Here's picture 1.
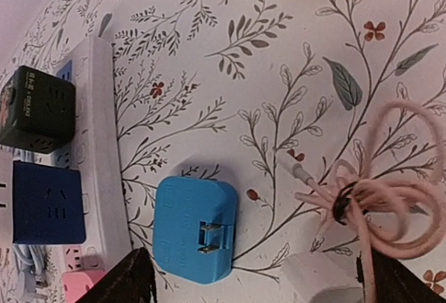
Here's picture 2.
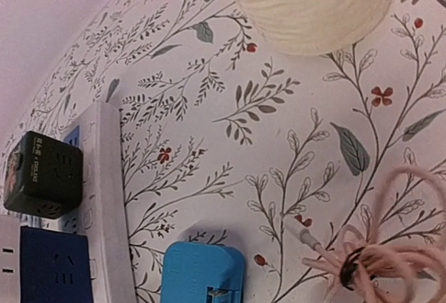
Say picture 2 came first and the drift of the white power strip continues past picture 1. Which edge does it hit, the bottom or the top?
The top.

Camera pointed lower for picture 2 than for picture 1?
No.

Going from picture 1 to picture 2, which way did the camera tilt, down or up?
Up.

